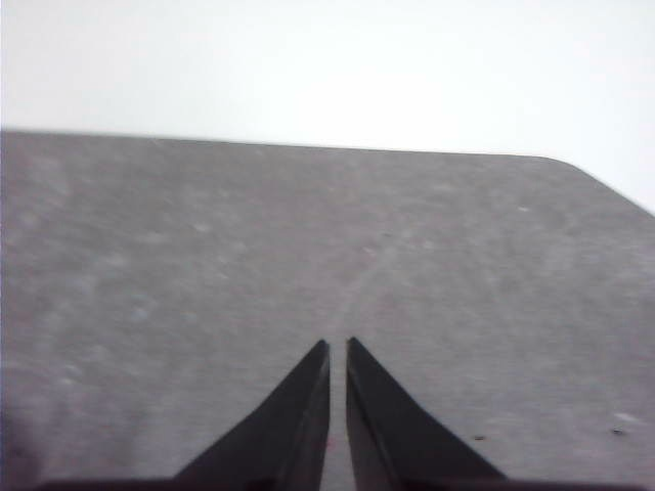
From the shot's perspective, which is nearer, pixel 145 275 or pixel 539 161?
pixel 145 275

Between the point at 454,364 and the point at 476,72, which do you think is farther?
the point at 476,72

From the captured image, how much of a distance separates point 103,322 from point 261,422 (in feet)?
0.95

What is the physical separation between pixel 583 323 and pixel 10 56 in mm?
751

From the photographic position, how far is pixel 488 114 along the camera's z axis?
0.72 metres

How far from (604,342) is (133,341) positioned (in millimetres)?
356

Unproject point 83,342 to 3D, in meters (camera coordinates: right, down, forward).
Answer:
(-0.168, 0.066, 0.309)

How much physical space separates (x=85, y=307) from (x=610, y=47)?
0.75 m

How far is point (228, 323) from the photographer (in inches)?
13.42

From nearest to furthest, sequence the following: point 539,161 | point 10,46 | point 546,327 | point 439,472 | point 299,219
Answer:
point 439,472
point 546,327
point 299,219
point 10,46
point 539,161

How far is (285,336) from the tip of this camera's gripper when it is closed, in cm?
21.8

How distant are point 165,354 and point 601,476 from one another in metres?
0.27

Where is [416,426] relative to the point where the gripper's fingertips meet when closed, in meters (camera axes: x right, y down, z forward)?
(0.013, 0.002, -0.044)

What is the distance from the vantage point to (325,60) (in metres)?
0.67

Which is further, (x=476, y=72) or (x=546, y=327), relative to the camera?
(x=476, y=72)

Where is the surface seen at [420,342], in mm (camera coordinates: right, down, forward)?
(63, 73, 345)

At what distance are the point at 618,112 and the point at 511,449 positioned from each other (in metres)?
0.65

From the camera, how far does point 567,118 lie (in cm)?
72.3

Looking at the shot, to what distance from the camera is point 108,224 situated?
44.8 cm

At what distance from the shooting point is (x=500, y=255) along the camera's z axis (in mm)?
479

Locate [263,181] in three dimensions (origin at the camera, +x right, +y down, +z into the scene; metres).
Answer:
(-0.091, -0.079, 0.583)

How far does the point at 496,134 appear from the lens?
2.406ft

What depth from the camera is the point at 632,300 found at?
43.1 centimetres

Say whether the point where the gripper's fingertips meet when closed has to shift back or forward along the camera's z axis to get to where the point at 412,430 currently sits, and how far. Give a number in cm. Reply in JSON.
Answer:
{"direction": "back", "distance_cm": 4.5}

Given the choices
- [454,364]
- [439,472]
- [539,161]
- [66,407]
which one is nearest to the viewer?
[439,472]

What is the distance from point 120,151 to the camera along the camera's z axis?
2.019 feet

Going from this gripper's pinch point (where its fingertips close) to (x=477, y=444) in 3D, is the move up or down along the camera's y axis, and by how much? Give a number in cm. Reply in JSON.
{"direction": "down", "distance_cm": 8.8}
